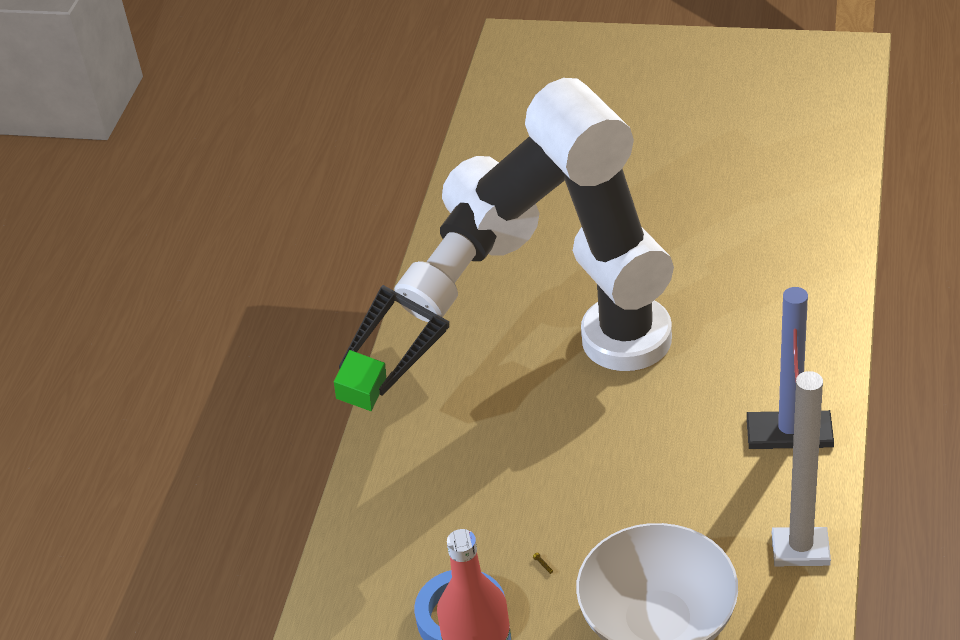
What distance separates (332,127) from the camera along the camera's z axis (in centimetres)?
386.9

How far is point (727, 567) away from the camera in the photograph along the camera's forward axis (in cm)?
205.8

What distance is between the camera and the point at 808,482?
2.025 m

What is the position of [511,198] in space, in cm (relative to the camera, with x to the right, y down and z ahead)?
(4.1, -15.7, 225.0)

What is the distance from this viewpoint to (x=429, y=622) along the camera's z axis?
6.818ft

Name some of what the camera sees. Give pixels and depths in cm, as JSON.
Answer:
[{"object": "bowl", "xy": [657, 585], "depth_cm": 210.9}, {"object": "block", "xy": [360, 380], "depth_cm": 219.0}]

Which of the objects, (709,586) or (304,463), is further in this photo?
(304,463)

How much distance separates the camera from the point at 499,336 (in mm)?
2453

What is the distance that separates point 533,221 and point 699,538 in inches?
19.68

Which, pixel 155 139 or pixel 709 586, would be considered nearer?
pixel 709 586

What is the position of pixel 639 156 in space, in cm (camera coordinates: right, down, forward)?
(24.8, -25.4, 271.3)

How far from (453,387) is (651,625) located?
0.482m

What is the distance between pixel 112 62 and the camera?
12.805 ft

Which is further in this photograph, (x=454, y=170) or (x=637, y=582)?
(x=454, y=170)

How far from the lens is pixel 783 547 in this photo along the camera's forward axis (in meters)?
2.121

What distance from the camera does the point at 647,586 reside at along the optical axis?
2110 millimetres

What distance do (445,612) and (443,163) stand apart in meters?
1.042

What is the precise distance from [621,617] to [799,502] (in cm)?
25.1
